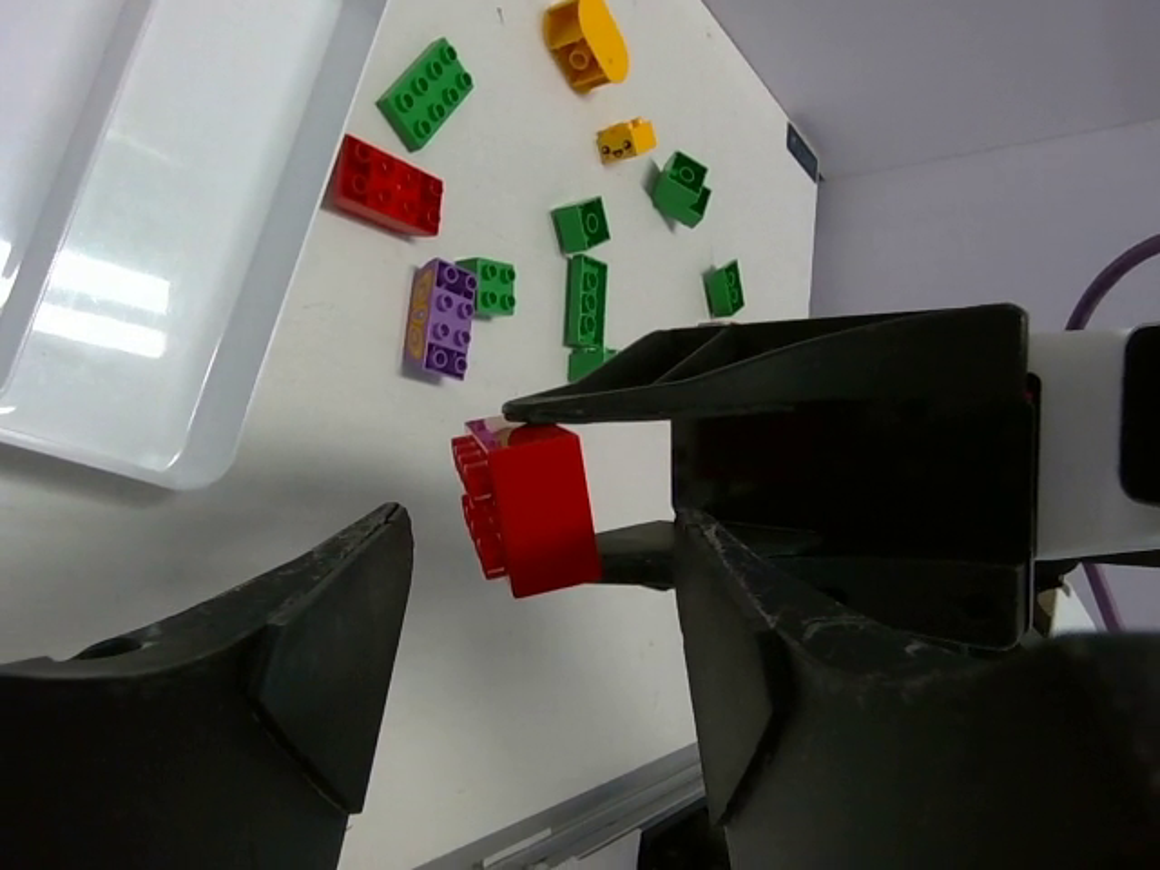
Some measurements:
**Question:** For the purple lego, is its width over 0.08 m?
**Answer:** no

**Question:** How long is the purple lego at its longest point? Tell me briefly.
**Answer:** Looks like 0.06 m.

